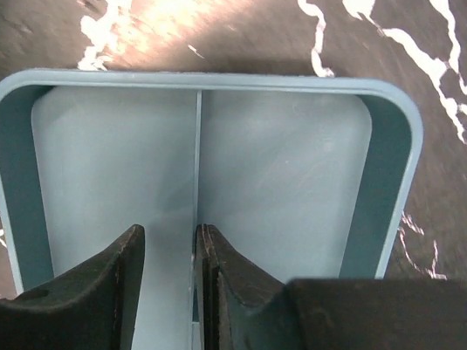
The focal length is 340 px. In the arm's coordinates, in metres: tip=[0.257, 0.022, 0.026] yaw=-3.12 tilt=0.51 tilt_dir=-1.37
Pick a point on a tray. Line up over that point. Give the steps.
Tray: pixel (298, 164)
Going straight down, the gripper lands at: (173, 216)
Gap right in the picture ≈ 0.056 m
Gap up in the picture ≈ 0.027 m
Picture right, in the arm's axes = (cos(yaw), sin(yaw)) = (cos(-3.12), sin(-3.12)) = (-1.000, -0.022)
Picture up, in the arm's axes = (-sin(yaw), cos(yaw)) = (0.022, -1.000)
Move = gap right · picture right + gap up · picture up = 0.056 · (-1.000, -0.022) + 0.027 · (0.022, -1.000) = (-0.055, -0.028) m
New position = tip + move = (0.257, 0.022) + (-0.055, -0.028) = (0.202, -0.006) m
Length of the move = √((-0.055)² + (-0.028)²) = 0.062 m
Lined up already (within 0.02 m)? 0.062 ≥ 0.02, so no
